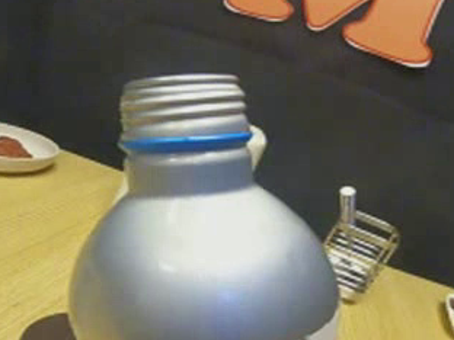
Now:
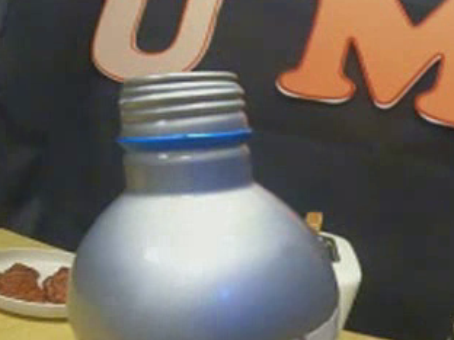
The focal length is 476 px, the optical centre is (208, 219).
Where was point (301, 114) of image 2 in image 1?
[240, 26]
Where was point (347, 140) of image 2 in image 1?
[276, 53]
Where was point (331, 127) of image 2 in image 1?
[264, 40]
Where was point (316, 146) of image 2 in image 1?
[247, 54]
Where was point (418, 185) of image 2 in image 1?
[335, 102]
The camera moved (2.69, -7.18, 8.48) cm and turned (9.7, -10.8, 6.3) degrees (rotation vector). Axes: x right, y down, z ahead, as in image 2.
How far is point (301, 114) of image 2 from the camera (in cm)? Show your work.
Same point in image 1: (240, 26)
Lens distortion: too large to triangulate
Depth: about 71.1 cm
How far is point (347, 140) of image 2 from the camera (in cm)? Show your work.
Same point in image 1: (276, 53)
Lens distortion: too large to triangulate
Depth: about 68.8 cm
